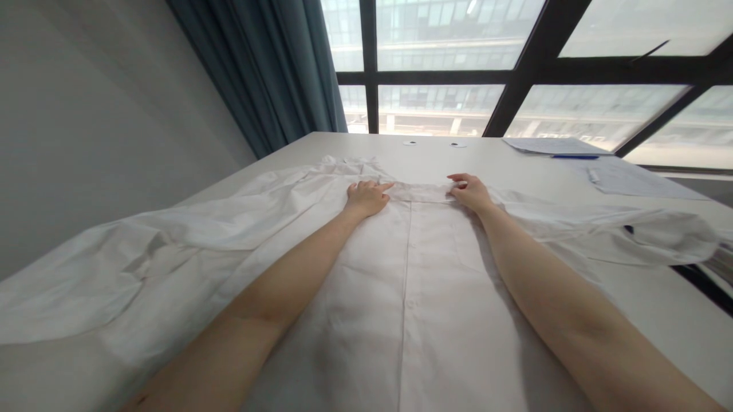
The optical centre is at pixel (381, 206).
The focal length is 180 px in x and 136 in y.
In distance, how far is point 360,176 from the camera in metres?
0.47

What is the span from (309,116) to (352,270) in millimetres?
1218

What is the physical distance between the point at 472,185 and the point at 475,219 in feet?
0.30

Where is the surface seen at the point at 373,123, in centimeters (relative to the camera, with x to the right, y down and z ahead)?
(-5.1, -73.7, 120.3)

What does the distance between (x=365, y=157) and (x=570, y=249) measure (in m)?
0.58

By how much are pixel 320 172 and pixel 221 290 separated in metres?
0.38

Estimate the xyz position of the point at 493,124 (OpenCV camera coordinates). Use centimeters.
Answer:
(69.4, -67.1, 110.5)

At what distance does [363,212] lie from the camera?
1.069 feet

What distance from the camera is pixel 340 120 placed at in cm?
107.2

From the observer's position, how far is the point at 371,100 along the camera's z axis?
1.10 meters

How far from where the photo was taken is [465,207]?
1.264ft

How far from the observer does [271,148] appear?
46.71 inches

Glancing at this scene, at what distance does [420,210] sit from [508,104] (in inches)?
45.87

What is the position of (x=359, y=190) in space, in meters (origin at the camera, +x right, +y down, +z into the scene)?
(-0.046, -0.044, 0.387)

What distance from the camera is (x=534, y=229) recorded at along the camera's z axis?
31.7 cm

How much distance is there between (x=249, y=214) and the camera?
332mm

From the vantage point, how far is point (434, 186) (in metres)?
0.43
